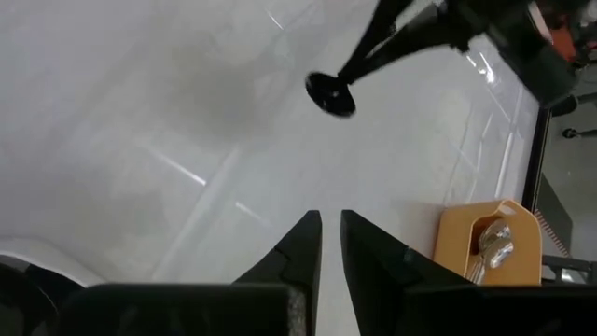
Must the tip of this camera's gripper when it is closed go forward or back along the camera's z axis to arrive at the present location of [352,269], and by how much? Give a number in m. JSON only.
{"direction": "back", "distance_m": 0.021}

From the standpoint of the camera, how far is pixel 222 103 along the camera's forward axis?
0.252 meters

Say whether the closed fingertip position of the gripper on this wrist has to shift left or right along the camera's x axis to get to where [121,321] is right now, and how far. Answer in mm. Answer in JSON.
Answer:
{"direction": "left", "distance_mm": 32}

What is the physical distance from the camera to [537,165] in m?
0.614

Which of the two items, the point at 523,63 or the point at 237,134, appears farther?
the point at 237,134

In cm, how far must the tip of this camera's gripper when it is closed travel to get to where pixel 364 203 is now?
24.2

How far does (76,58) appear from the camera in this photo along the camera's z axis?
0.196 m

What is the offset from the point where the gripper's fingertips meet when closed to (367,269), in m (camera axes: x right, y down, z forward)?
(0.006, 0.007, -0.034)

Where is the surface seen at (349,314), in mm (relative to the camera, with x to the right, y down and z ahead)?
(52, 154, 320)

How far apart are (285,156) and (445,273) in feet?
0.757

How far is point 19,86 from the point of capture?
17.9cm

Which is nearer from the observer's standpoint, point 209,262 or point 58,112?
point 58,112

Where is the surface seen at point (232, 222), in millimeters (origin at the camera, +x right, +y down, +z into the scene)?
(-56, 44, 252)

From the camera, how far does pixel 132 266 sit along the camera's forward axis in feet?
0.682

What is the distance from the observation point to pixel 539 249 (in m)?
0.416

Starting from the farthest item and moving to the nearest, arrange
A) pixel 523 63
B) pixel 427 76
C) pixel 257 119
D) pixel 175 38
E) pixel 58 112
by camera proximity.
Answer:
pixel 427 76 > pixel 257 119 > pixel 175 38 > pixel 58 112 > pixel 523 63

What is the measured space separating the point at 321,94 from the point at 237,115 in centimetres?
9.3

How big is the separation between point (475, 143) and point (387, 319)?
1.700 feet

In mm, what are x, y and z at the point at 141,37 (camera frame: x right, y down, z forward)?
(-116, -96, 218)

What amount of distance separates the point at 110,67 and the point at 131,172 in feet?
0.241

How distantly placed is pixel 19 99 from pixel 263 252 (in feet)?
0.652

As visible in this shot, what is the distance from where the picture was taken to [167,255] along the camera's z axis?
8.71 inches

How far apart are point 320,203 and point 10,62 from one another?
0.824 ft

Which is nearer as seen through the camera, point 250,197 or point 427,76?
point 250,197

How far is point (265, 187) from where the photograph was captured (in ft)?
0.891

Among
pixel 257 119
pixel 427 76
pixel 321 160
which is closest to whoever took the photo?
pixel 257 119

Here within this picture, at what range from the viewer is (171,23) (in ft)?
0.757
